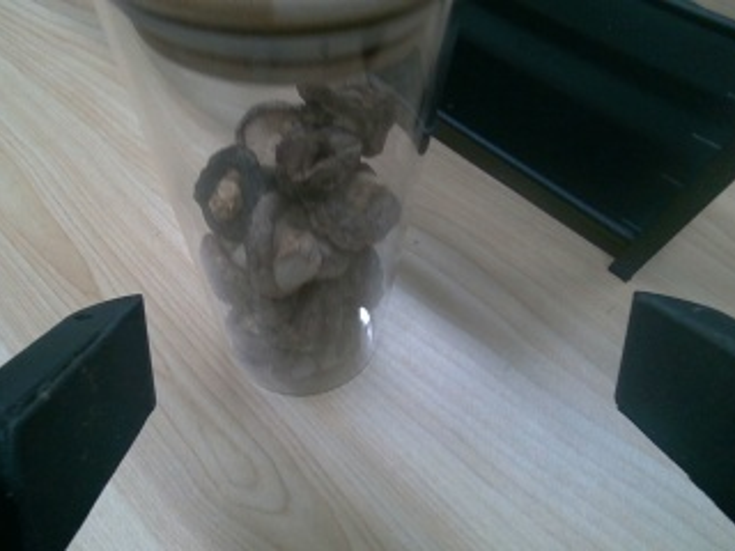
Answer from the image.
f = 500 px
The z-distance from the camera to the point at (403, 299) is 0.204 metres.
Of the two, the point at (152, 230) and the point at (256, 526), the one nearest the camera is the point at (256, 526).
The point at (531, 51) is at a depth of 0.306 metres.
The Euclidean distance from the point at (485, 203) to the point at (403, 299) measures 0.068 metres.
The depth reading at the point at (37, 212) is 0.210 metres.
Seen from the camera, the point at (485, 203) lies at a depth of 0.236 metres.
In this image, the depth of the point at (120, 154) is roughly 0.232 metres.
